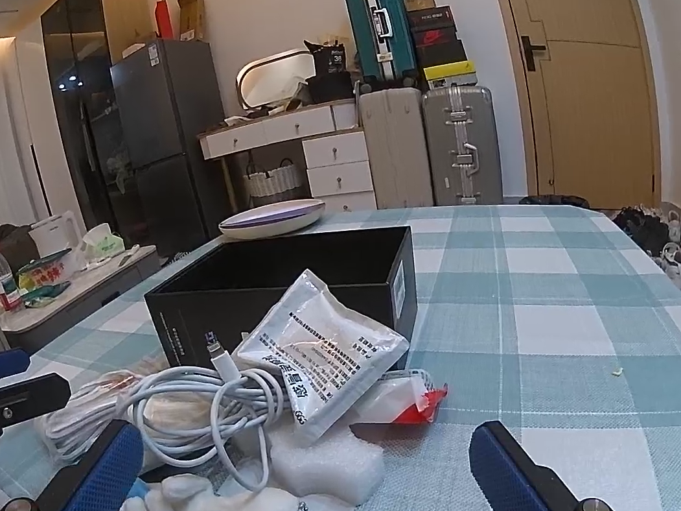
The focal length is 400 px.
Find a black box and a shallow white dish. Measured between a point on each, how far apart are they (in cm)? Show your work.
Black box: pixel (224, 294), depth ≈ 24.8 cm
Shallow white dish: pixel (271, 220), depth ≈ 61.8 cm
Gap in the image plane ≈ 13.5 cm
Depth gap = 61.8 − 24.8 = 37.0 cm
Distance = √(gap in the image plane² + depth gap²) = √(13.5² + 37.0²) = 39.4 cm
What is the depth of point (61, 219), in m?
1.288
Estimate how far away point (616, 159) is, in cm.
168.8
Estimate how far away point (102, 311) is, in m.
0.489
